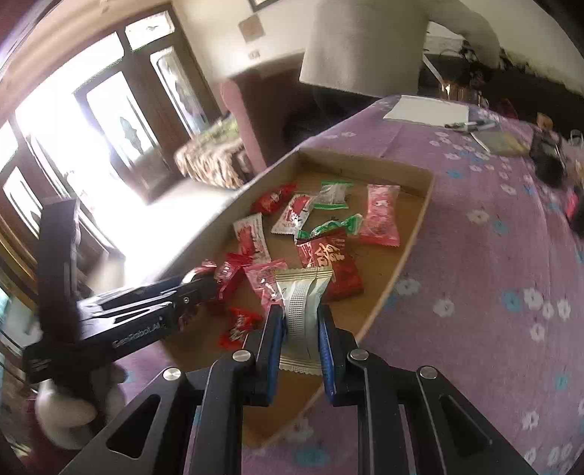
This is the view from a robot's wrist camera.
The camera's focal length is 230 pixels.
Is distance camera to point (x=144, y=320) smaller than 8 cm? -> nope
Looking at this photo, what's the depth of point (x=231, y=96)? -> The camera is 111.5 cm from point (x=231, y=96).
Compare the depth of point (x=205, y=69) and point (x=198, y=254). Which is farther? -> Looks like point (x=205, y=69).
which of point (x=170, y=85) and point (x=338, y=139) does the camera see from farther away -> Point (x=170, y=85) sits farther back.
